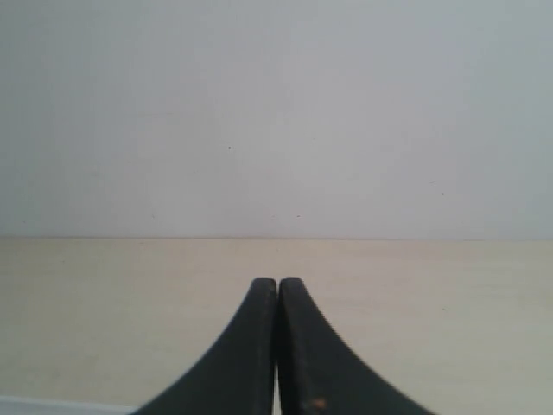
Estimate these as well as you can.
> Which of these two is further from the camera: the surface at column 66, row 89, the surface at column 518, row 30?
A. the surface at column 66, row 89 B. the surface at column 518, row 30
A
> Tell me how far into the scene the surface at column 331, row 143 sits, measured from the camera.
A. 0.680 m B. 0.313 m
A
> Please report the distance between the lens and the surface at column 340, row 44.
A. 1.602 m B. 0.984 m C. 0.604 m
C
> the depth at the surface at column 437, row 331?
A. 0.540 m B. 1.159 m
A
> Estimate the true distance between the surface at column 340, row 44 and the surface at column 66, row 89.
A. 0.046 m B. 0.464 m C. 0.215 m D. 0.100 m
B
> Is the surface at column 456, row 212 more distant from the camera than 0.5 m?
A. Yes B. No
A
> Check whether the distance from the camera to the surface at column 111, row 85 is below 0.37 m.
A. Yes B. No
B
